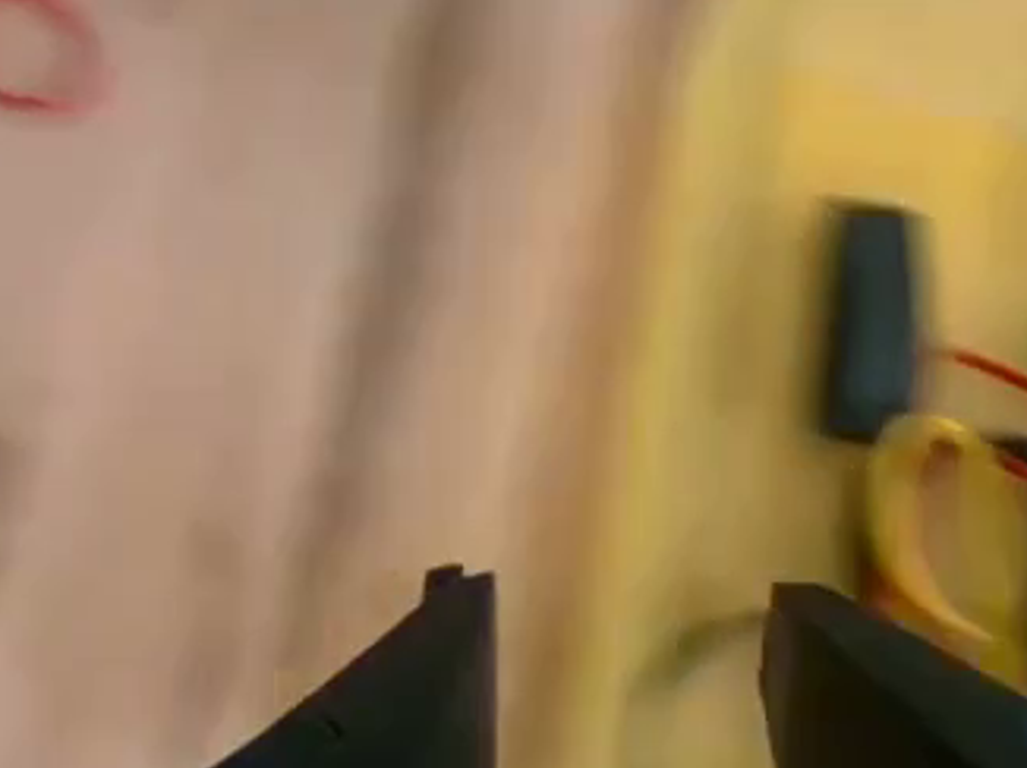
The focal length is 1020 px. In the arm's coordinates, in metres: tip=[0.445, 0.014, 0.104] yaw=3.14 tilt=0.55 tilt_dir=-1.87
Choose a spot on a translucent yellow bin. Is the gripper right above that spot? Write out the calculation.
Translucent yellow bin: pixel (984, 48)
Where the gripper would land: (509, 606)
Offset right in the image ≈ 0.103 m
Offset up in the image ≈ 0.123 m
Image right, in the arm's axes = (cos(yaw), sin(yaw)) = (cos(3.14), sin(3.14)) = (-1.000, 0.002)
Image up, in the arm's axes = (-sin(yaw), cos(yaw)) = (-0.002, -1.000)
Move = offset right · image right + offset up · image up = 0.103 · (-1.000, 0.002) + 0.123 · (-0.002, -1.000) = (-0.103, -0.123) m
Goal = tip + move = (0.445, 0.014) + (-0.103, -0.123) = (0.342, -0.109) m
Length of the move = √((-0.103)² + (-0.123)²) = 0.160 m
Lined up (within 0.02 m)? 0.160 ≥ 0.02, so no
